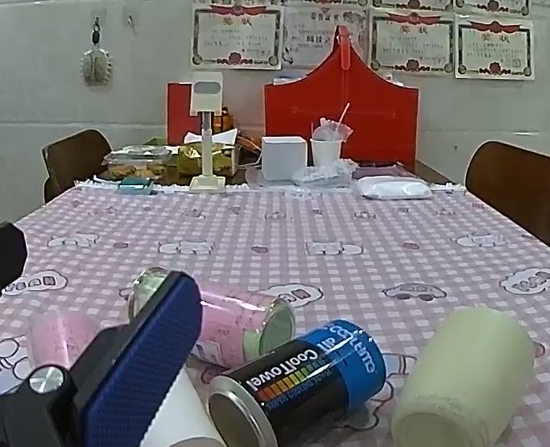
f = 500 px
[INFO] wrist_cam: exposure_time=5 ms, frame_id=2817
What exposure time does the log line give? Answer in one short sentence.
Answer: The exposure time is 5 ms.
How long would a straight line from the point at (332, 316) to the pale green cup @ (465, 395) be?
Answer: roughly 24.9 cm
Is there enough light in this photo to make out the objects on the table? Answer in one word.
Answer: Yes
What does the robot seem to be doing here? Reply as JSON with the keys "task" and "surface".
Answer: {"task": "handling cylindrical containers", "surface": "table with a checked cloth"}
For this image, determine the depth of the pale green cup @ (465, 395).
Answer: I'd say 26.2 cm.
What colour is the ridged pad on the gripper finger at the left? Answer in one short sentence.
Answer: The ridged pad is dark blue.
